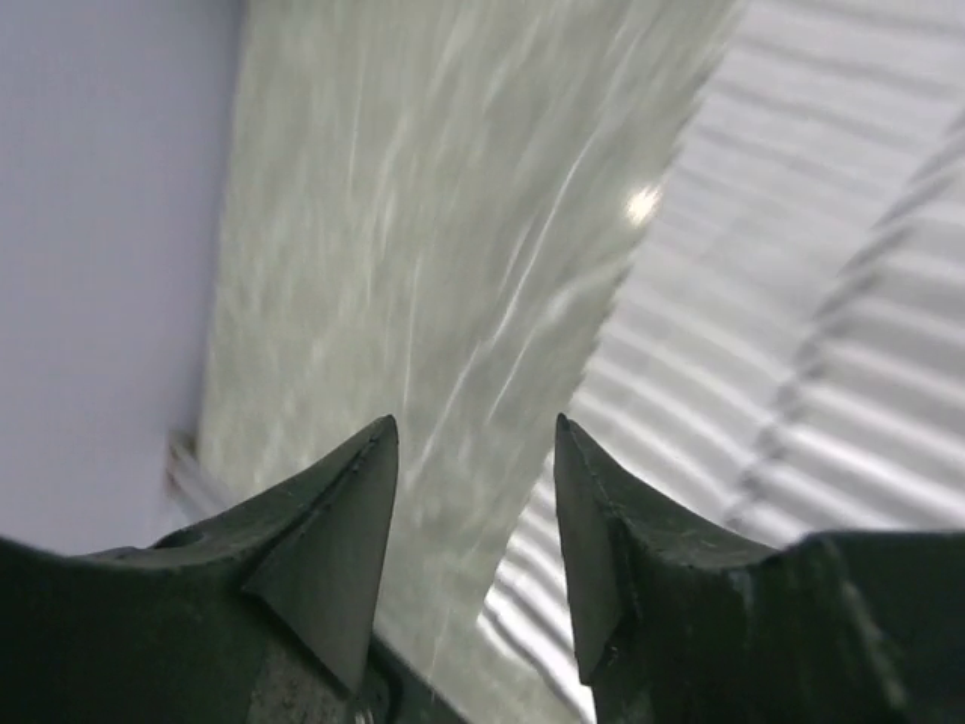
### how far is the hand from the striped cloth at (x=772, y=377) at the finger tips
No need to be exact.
~153 mm

